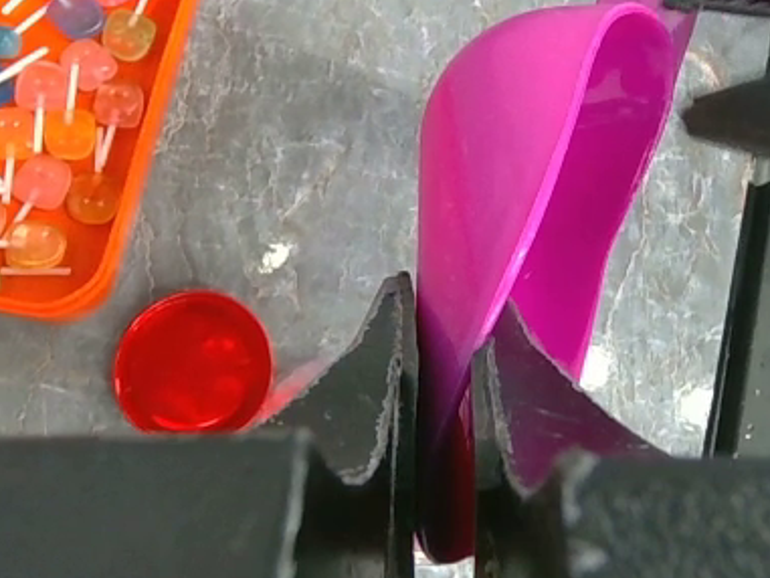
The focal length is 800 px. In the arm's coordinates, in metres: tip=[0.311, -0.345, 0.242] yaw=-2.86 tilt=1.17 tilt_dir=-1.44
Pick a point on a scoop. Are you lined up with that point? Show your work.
Scoop: pixel (552, 162)
Going straight down, the gripper lands at: (449, 293)
Error right in the image ≈ 0.004 m
Error up in the image ≈ 0.015 m
Image right, in the arm's axes = (cos(yaw), sin(yaw)) = (cos(-2.86), sin(-2.86)) = (-0.961, -0.278)
Image up, in the arm's axes = (-sin(yaw), cos(yaw)) = (0.278, -0.961)
Move = error right · image right + error up · image up = 0.004 · (-0.961, -0.278) + 0.015 · (0.278, -0.961) = (0.000, -0.016) m
New position = tip + move = (0.311, -0.345) + (0.000, -0.016) = (0.311, -0.361) m
Distance to move = √(0.000² + (-0.016)²) = 0.016 m
Lined up (within 0.02 m)? 0.016 < 0.02, so yes
